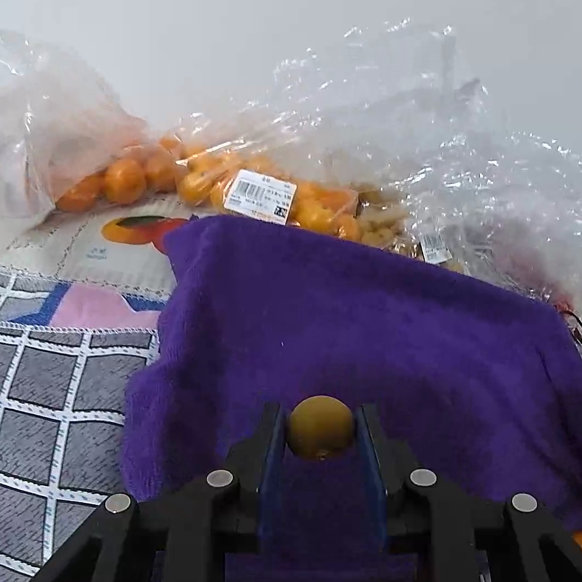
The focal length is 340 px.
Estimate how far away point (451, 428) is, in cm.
19.1
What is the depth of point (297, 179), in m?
0.26
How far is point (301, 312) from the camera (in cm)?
21.2
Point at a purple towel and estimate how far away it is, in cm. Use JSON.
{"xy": [353, 320], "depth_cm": 22.5}
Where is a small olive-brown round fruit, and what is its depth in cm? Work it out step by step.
Location: (321, 427)
Opposite edges: (321, 395), (321, 459)
Size in pixels = 459 − 395 = 64 px
True size ≈ 2.2 cm
Distance from the camera = focal length × true size / size in pixels = 340 × 2.2 / 64 = 11.7 cm
